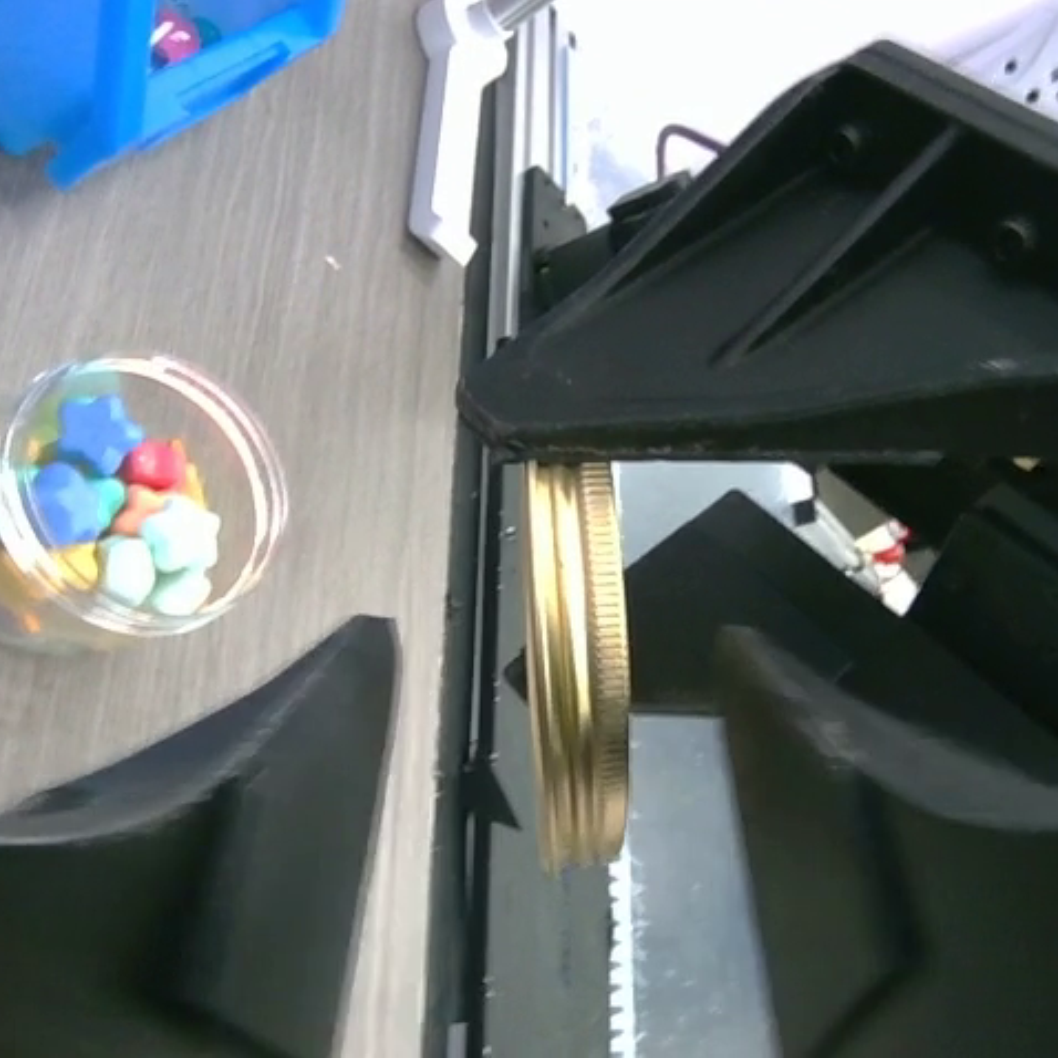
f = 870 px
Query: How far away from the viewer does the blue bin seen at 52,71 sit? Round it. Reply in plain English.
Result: The blue bin seen at 52,71 lies at roughly 26 cm from the camera.
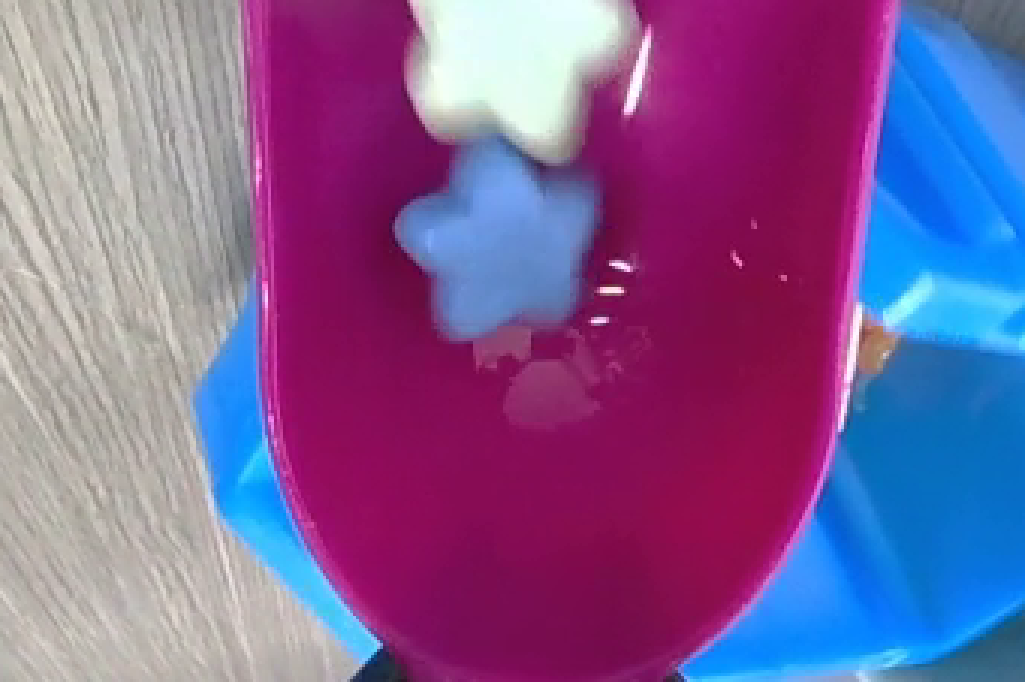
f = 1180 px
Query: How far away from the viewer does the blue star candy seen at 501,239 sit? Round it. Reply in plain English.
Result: The blue star candy seen at 501,239 lies at roughly 11 cm from the camera.
